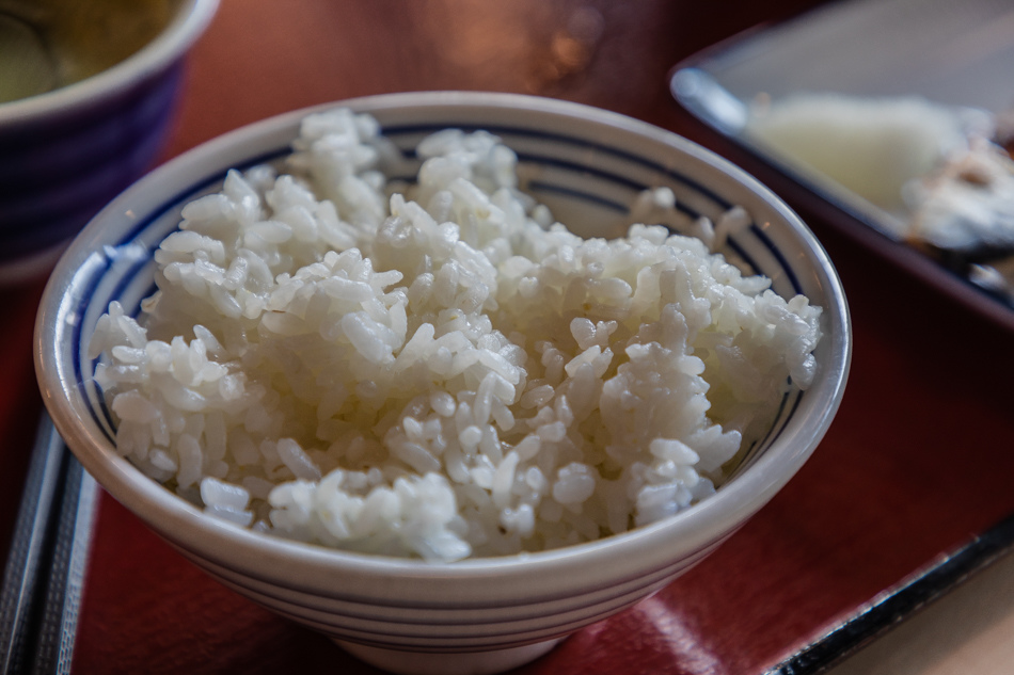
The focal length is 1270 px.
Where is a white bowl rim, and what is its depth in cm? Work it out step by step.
Location: (516, 565)
Edges: (54, 418), (842, 380)
Apparent size = √((842 - 54)² + (418 - 380)²) = 789 px
Real size ≈ 11.4 cm
Depth = focal length · real size / apparent size = 1270 · 11.4 / 789 = 18.3 cm
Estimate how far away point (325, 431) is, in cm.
20.7
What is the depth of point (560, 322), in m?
0.219
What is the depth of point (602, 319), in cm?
21.6
